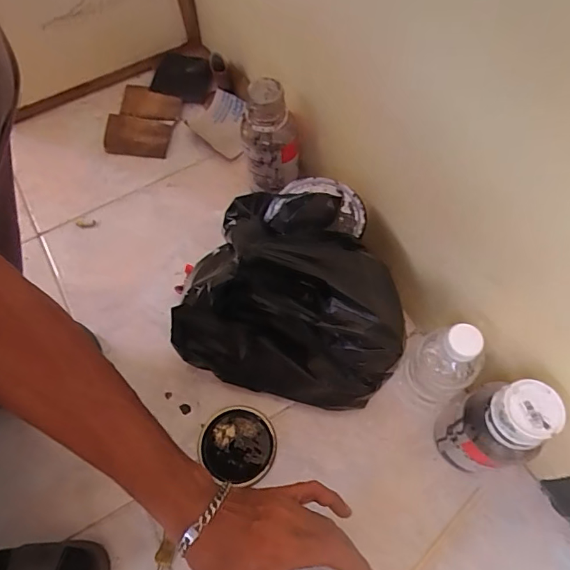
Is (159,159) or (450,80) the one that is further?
(159,159)

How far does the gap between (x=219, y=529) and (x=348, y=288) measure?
0.226 metres

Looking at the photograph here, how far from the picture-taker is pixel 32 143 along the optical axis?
751 millimetres

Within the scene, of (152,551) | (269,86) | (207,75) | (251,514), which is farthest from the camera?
(207,75)

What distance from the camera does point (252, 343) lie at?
49.8 cm

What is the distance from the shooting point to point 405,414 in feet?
1.718

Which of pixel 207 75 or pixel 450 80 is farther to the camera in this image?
pixel 207 75

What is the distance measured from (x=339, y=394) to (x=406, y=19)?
0.356 m

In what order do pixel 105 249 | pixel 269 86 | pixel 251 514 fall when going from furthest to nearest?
pixel 105 249 > pixel 269 86 > pixel 251 514

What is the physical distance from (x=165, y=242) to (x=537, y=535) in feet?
1.900

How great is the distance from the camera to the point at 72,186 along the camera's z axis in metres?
0.720

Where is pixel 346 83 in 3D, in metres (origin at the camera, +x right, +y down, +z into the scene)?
(0.068, -0.220, 0.496)

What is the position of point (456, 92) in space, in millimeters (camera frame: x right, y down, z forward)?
(152, -171, 400)

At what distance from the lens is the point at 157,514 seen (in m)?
0.358

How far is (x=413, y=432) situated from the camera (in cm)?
51.3

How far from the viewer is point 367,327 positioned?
1.344 ft

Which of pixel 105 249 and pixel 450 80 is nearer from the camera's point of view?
pixel 450 80

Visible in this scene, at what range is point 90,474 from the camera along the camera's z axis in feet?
1.662

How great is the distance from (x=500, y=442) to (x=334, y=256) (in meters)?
0.218

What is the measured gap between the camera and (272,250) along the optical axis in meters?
0.399

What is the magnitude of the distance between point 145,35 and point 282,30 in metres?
0.298

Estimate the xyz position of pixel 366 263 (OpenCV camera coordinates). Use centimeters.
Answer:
(8.0, -2.0, 43.9)

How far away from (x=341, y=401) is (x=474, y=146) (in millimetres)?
307
